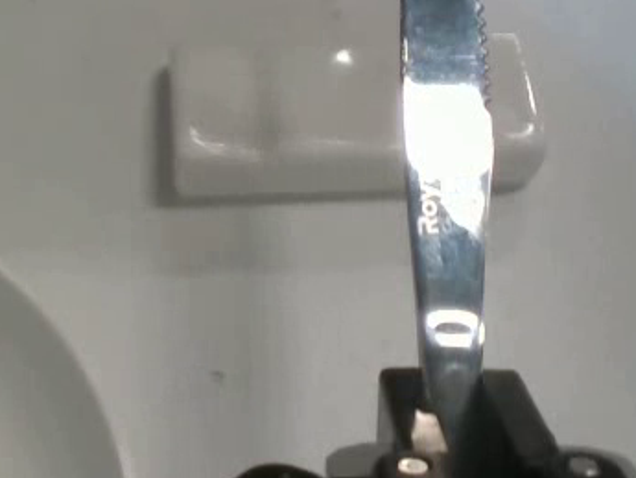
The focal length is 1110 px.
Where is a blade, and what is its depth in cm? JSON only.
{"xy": [443, 87], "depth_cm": 18.3}
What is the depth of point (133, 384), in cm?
28.9
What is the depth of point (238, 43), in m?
0.328
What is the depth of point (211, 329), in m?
0.296
